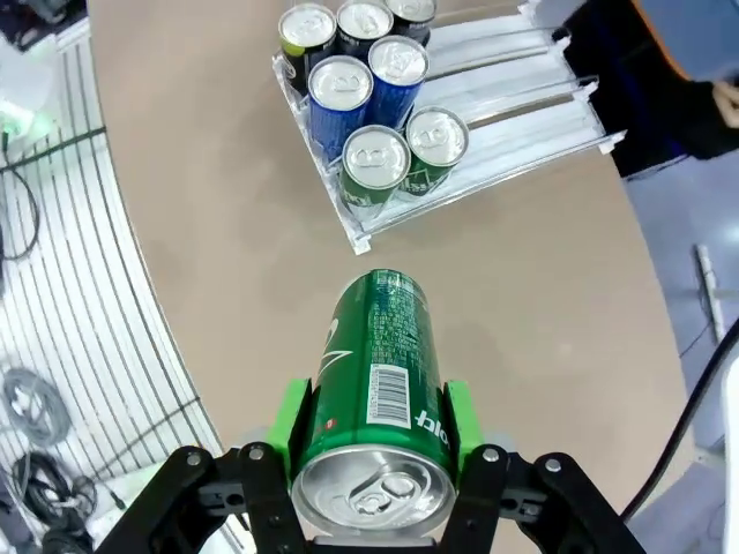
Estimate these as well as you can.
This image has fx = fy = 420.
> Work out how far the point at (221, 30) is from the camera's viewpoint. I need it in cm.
The point at (221, 30) sits 43.5 cm from the camera.
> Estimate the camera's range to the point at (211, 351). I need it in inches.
Seen from the camera, the point at (211, 351) lies at a depth of 16.7 in.
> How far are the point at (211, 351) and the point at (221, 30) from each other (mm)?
In the real scene, the point at (211, 351) and the point at (221, 30) are separated by 396 mm, point to point.
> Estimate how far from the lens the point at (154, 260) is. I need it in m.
Along the camera's viewing axis, the point at (154, 260) is 0.421 m out.
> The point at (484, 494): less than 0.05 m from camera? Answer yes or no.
no
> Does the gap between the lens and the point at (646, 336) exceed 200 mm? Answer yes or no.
yes
